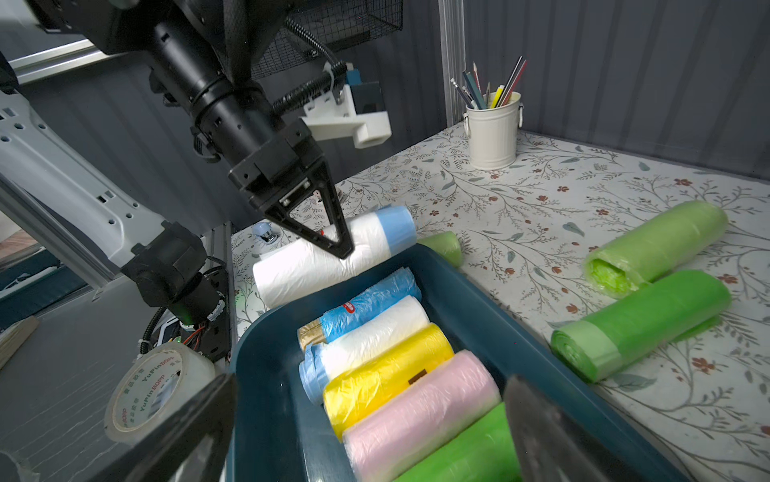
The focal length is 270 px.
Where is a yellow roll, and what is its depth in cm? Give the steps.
Position in the image: (365, 387)
Edge pixels: (328, 416), (441, 332)
Size in the image = √((441 - 328)² + (416 - 332)²) = 141 px
True size ≈ 12.5 cm
Depth = focal length × true size / size in the image = 270 × 12.5 / 141 = 23.9 cm
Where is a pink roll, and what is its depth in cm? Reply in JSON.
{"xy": [455, 394], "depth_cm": 21.7}
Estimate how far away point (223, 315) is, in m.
0.425
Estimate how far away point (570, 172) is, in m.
0.473
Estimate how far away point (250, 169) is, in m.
0.182
